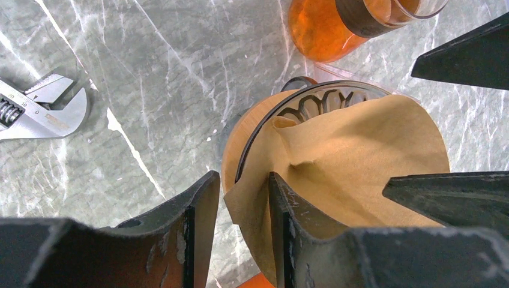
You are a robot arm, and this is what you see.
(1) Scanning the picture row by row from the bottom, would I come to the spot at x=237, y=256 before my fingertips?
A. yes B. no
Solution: A. yes
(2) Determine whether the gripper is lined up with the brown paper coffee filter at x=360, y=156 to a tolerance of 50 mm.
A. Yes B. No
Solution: B. No
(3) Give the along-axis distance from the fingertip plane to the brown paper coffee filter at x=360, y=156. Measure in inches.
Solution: 0.3 in
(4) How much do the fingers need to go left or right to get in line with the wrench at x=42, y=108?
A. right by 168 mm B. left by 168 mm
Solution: B. left by 168 mm
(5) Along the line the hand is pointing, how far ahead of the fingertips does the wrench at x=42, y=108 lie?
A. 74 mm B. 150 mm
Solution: A. 74 mm
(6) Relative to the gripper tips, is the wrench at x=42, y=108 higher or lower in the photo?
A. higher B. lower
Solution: A. higher
